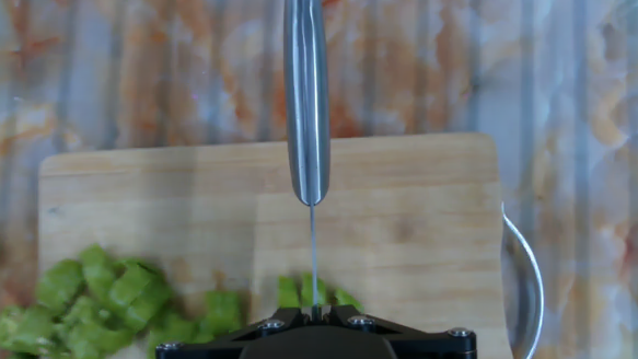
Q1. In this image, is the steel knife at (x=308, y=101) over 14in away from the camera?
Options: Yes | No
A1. No

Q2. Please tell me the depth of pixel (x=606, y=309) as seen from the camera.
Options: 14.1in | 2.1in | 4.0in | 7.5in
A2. 14.1in

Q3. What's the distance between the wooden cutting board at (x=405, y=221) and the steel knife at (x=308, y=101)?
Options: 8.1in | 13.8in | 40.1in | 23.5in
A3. 8.1in

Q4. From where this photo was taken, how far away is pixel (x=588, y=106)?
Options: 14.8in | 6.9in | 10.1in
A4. 14.8in

